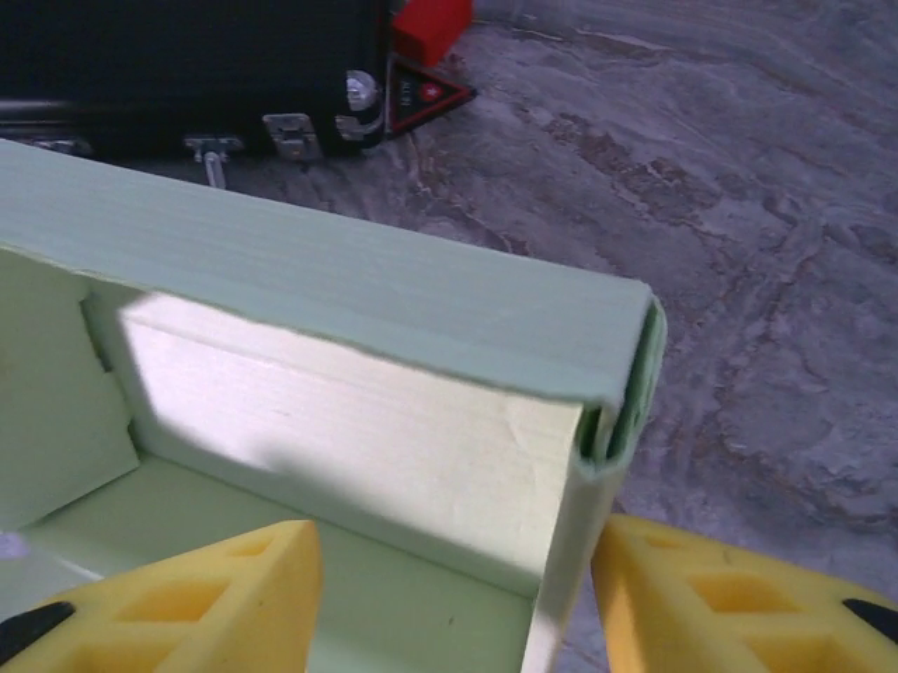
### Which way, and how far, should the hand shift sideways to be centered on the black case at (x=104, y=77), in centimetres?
left by 20 centimetres

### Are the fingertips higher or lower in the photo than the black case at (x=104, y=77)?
lower

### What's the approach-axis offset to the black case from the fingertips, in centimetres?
27 centimetres

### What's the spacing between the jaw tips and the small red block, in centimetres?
36 centimetres

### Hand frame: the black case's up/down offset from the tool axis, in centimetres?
up by 7 centimetres

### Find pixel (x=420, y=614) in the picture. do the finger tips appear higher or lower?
higher

